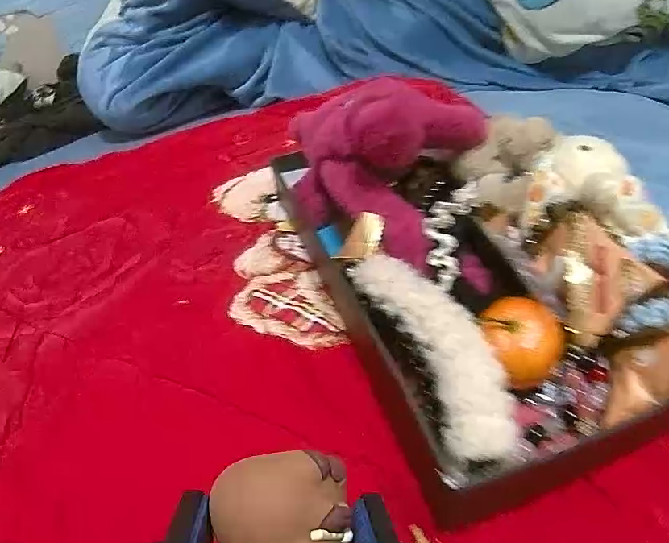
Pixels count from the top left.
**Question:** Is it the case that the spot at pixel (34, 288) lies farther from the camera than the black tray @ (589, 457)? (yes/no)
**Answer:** Yes.

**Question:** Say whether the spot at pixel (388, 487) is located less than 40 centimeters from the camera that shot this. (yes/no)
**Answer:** Yes.

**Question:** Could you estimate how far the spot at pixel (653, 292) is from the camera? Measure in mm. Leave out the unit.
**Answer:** 194

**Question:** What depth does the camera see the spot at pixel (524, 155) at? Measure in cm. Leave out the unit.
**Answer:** 31

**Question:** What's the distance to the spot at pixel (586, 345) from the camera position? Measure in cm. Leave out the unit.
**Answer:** 20

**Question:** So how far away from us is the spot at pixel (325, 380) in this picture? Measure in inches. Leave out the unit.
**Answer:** 9

